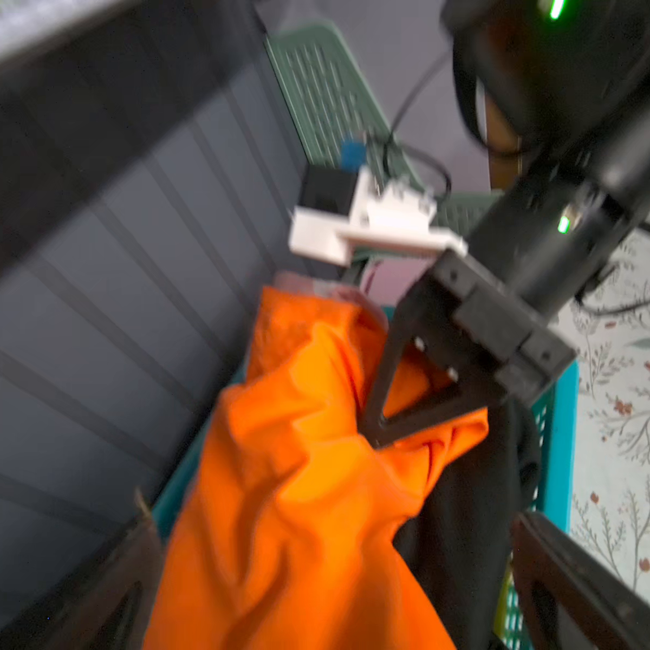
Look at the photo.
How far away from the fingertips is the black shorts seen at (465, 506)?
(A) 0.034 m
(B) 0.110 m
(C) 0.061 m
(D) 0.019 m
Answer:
B
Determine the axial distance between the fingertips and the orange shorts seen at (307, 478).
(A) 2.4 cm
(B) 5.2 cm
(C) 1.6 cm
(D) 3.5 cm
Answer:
B
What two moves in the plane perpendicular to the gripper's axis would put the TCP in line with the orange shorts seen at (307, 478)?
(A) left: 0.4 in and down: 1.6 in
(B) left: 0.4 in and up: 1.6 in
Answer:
A
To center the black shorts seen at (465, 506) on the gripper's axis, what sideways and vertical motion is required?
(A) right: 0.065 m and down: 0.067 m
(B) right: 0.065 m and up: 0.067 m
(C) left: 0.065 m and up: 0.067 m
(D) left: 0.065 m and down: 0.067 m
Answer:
A
